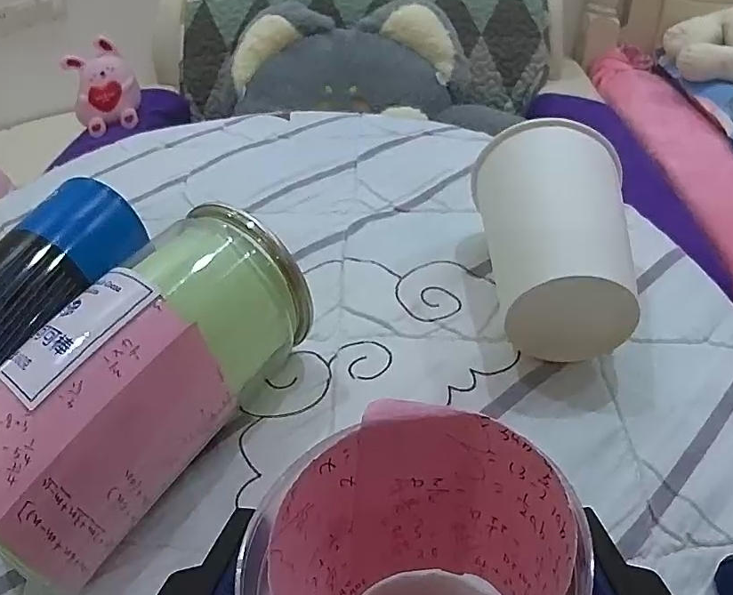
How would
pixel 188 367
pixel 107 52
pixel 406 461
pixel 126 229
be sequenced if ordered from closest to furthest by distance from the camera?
pixel 406 461
pixel 188 367
pixel 126 229
pixel 107 52

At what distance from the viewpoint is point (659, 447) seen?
0.17 meters

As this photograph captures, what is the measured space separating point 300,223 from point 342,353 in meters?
0.10

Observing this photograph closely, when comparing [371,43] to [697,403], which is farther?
[371,43]

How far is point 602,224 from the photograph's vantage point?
19.0cm

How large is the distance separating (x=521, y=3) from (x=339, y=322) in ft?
2.79

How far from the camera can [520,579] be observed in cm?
10.8

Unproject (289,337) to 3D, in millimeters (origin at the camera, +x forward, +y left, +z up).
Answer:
(192, 27, -14)

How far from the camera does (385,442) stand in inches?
4.35

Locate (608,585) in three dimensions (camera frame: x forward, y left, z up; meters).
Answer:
(0.076, -0.041, -0.048)

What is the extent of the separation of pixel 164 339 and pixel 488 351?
0.404 feet

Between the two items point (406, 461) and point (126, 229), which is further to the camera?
point (126, 229)

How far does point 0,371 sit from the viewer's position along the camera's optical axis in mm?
133

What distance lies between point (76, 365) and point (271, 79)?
760 mm

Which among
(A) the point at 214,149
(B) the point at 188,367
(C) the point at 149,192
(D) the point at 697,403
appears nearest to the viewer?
(B) the point at 188,367

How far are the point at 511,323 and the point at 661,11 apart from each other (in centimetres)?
108.1

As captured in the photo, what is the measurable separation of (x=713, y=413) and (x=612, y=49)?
103.0 centimetres

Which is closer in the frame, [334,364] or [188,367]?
[188,367]

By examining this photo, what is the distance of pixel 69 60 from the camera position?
2.397ft

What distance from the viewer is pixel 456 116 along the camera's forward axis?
2.587 feet

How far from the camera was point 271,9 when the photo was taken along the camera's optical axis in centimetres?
83.5

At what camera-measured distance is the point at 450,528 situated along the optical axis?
0.396 ft

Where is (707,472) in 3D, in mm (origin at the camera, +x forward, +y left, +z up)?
(161, -122, -59)
